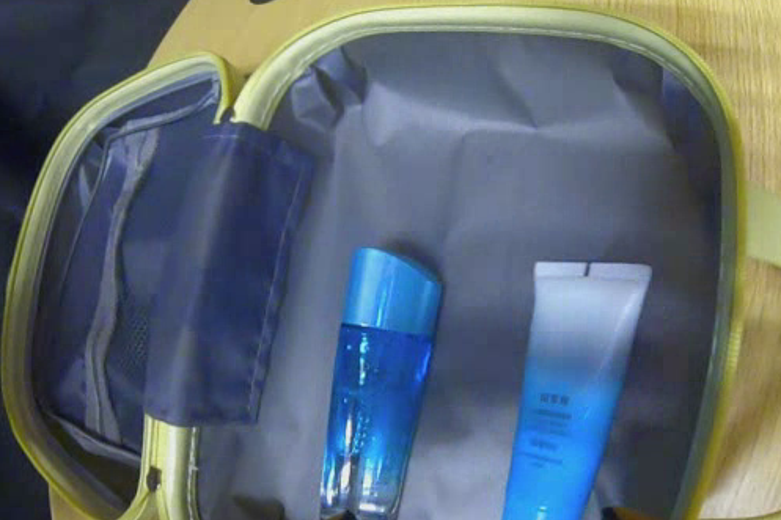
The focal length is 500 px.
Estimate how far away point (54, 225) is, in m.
0.281
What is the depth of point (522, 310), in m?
0.218
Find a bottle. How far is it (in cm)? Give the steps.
Location: (395, 291)
Edges: (331, 386), (420, 401)
Size in pixels = sqrt((420 - 331)^2 + (401 - 386)^2) = 90 px
Physical size ≈ 3.9 cm
Distance from the camera = focal length * physical size / size in pixels = 500 * 3.9 / 90 = 21.7 cm
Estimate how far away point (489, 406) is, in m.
0.217
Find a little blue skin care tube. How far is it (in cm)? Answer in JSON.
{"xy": [583, 296], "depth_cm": 18.6}
